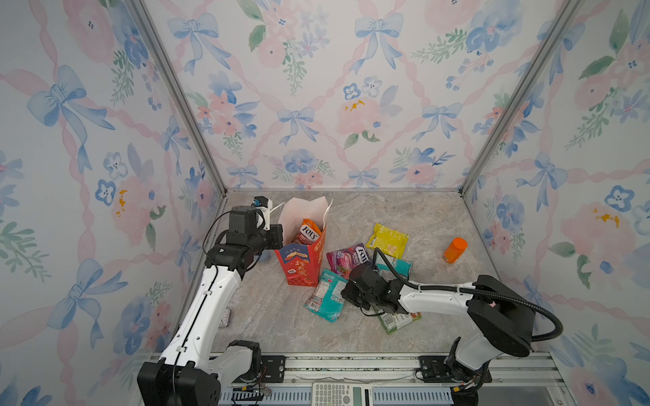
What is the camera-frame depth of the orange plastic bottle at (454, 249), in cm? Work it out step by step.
Actual size ≈ 10.9 cm
Edge pixels: (446, 261), (463, 237)
Apparent size = sqrt((463 - 446)^2 + (261 - 237)^2) = 29 px
Focal length ≈ 250 px
Depth = focal length * actual size / apparent size = 250 * 10.9 / 29 = 94.0 cm
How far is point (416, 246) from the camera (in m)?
1.03
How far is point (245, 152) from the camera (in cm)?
110.9
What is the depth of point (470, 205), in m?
1.23
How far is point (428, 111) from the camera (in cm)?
96.7
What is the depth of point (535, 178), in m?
0.85
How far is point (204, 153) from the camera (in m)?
1.07
